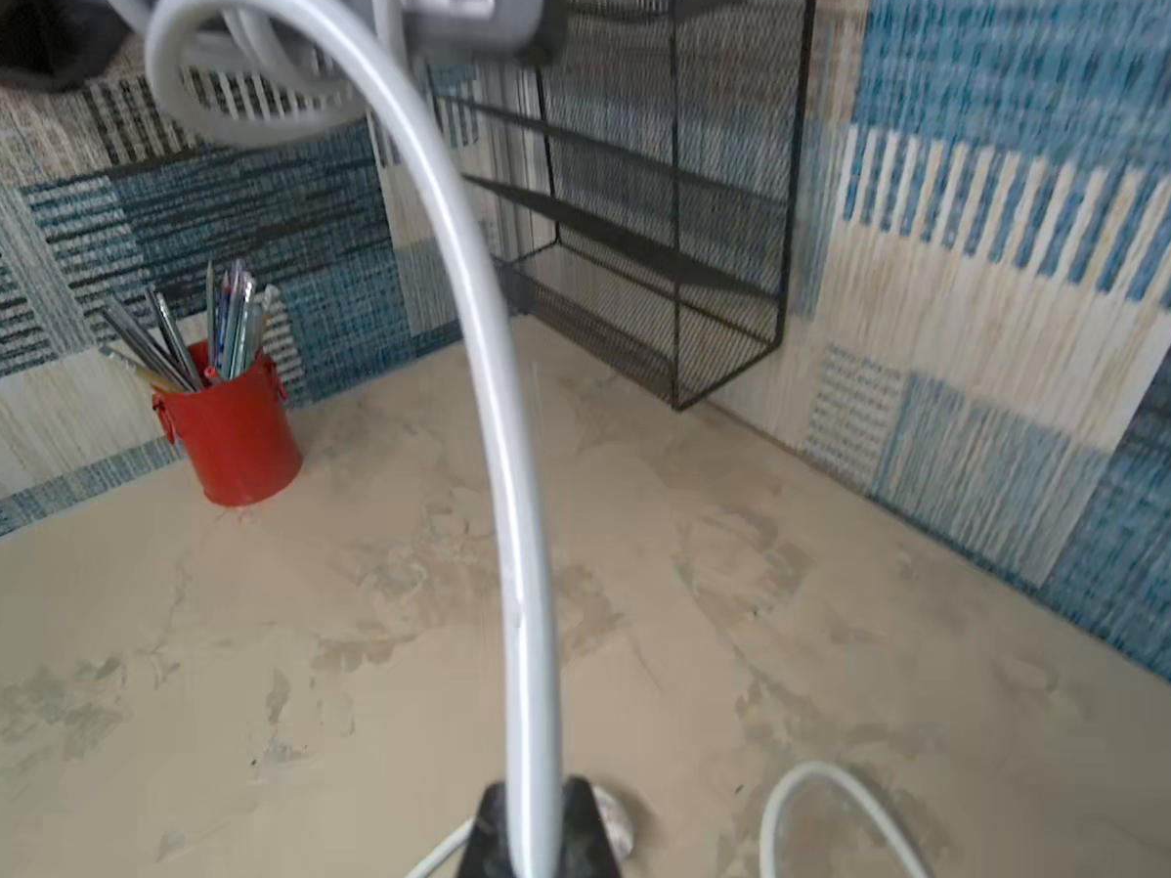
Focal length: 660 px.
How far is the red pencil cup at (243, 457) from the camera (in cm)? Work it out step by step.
Physical size ≈ 11.0 cm
Edges: (214, 385), (261, 500)
Size in pixels = √((261 − 214)² + (500 − 385)²) = 124 px
Depth = focal length × physical size / size in pixels = 660 × 11.0 / 124 = 58.5 cm
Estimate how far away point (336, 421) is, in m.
0.70
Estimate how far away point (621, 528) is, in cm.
54.0
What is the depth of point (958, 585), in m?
0.47
